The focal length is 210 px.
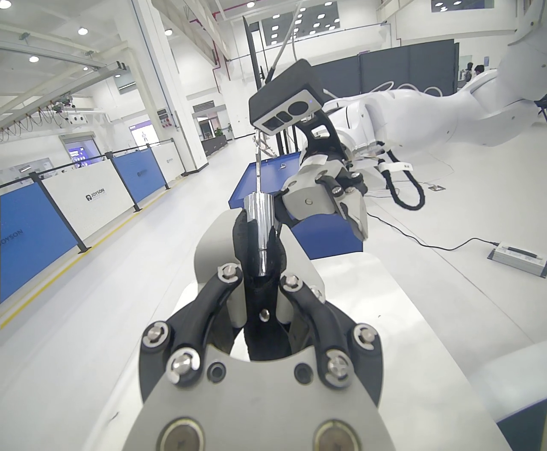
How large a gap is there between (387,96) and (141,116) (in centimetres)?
720.7

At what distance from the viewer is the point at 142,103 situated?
5.570 metres

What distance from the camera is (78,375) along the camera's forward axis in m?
1.107

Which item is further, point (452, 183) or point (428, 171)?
point (428, 171)

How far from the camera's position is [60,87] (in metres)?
4.697

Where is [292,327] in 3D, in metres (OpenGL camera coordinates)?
(0.014, -0.043, -0.090)

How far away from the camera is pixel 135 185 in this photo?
4.142 meters

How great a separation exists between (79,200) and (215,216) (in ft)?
6.807

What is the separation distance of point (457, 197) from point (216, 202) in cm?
302.3

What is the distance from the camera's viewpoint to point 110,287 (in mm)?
1867

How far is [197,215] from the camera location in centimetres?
304.8

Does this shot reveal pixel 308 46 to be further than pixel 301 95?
Yes

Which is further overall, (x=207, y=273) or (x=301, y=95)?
(x=301, y=95)

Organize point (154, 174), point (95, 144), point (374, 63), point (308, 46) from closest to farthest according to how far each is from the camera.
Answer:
point (374, 63) < point (154, 174) < point (95, 144) < point (308, 46)

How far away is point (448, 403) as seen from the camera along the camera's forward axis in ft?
0.868

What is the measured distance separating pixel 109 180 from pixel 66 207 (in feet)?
3.120

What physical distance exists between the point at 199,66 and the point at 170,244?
7.279 metres

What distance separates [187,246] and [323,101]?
227.6cm

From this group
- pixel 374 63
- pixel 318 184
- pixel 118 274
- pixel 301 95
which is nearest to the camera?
pixel 301 95

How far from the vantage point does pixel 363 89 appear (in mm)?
3442

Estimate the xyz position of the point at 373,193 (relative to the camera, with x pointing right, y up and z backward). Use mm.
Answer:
(1296, 418, -2351)

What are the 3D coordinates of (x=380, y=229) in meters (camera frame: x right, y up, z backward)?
(1.019, 0.001, -1.729)

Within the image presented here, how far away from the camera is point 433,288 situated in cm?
111.4
